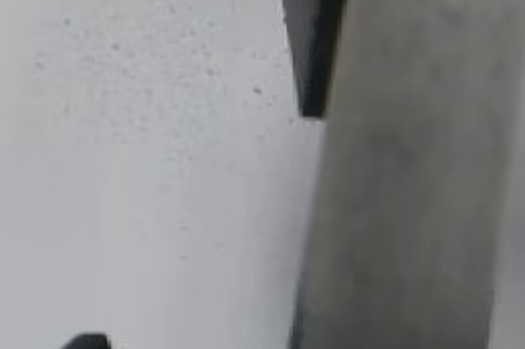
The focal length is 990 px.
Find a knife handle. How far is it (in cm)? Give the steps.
Pixel: (404, 241)
Edge pixels: (310, 226), (494, 255)
Apparent size = √((494 − 310)² + (255 − 226)²) = 186 px
Physical size ≈ 1.7 cm
Depth = focal length × physical size / apparent size = 990 × 1.7 / 186 = 9.0 cm
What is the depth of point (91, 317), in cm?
23.9
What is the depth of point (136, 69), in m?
0.220
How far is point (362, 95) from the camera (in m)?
0.085
